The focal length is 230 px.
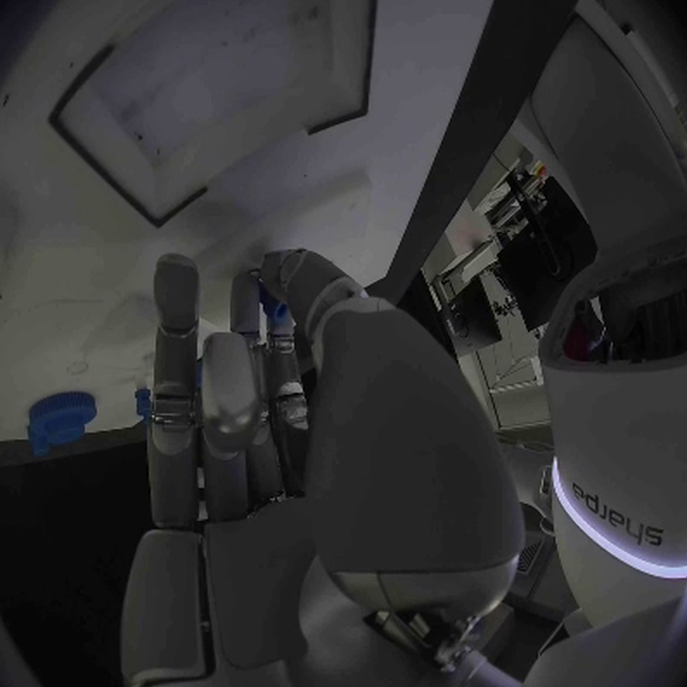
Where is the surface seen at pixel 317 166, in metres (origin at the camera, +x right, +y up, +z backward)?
(-0.010, 0.060, -0.089)

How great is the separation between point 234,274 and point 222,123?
81 millimetres

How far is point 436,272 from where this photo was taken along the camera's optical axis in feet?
4.460

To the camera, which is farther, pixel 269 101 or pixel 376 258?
pixel 376 258

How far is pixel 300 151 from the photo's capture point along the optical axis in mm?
78

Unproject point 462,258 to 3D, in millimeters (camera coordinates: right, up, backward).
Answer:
(752, 428, -1340)

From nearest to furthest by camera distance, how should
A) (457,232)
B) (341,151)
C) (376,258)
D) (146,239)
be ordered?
(146,239) < (341,151) < (376,258) < (457,232)

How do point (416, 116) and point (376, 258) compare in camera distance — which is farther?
point (376, 258)

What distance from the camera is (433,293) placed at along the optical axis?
4.672ft

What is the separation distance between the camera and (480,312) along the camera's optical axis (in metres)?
1.332

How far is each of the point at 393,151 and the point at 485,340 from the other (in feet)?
4.999

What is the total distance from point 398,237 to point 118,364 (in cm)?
22.5

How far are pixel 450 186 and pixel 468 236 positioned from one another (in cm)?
133.9

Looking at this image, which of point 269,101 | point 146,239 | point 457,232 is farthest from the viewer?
point 457,232

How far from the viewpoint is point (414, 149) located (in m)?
0.105

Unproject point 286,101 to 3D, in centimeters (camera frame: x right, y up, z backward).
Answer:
(-1.3, 4.8, -4.5)

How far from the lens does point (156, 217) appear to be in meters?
0.047

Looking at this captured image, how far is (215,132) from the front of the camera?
42 millimetres

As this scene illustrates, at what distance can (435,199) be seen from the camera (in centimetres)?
16.8

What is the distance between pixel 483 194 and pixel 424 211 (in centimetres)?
92.4

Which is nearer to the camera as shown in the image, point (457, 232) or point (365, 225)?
point (365, 225)

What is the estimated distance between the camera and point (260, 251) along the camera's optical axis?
110 millimetres

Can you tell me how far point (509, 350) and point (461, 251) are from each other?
2520 millimetres
